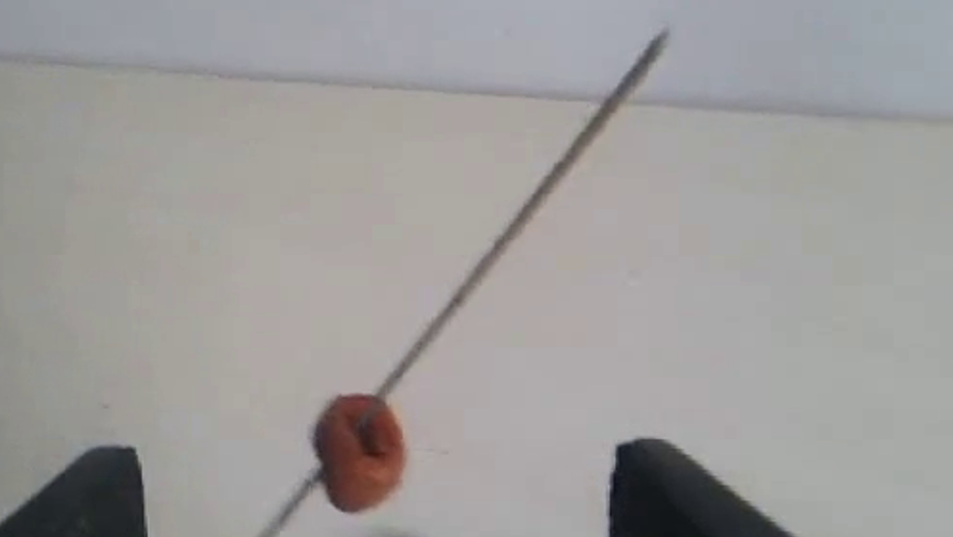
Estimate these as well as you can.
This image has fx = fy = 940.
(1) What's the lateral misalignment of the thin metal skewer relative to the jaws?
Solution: 5.0 inches to the right
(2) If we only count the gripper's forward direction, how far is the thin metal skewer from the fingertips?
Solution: 14.4 inches
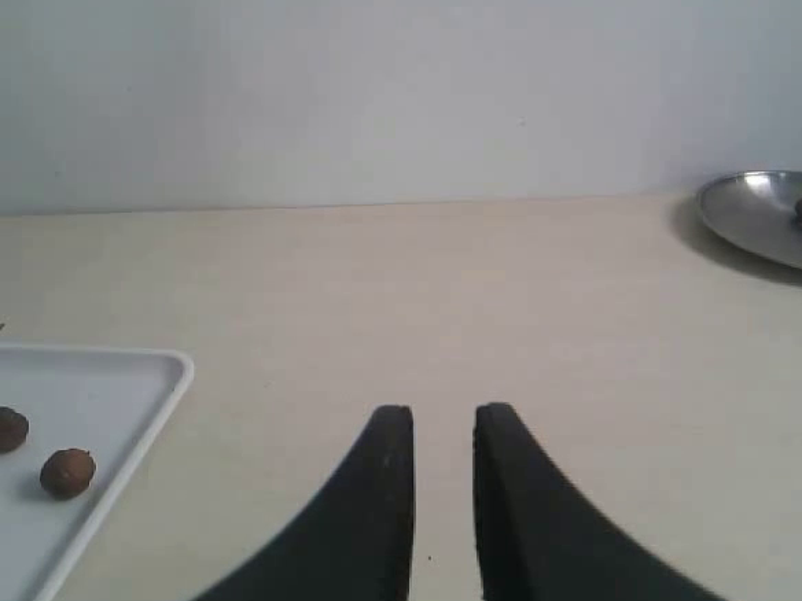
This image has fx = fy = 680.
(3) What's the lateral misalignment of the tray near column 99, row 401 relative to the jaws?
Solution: 8.3 inches to the left
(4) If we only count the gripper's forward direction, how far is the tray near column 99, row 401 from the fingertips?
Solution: 10.8 inches
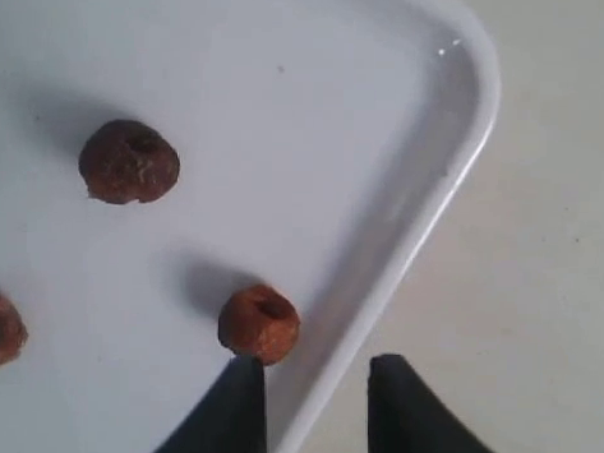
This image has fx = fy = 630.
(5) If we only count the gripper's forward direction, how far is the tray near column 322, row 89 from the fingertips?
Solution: 3.8 inches
